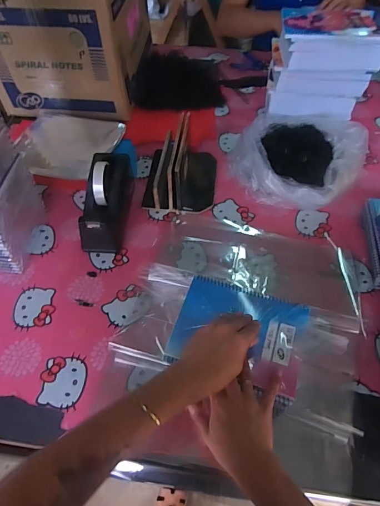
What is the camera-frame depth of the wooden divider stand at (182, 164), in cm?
77.6
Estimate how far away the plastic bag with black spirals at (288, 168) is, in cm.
81.0
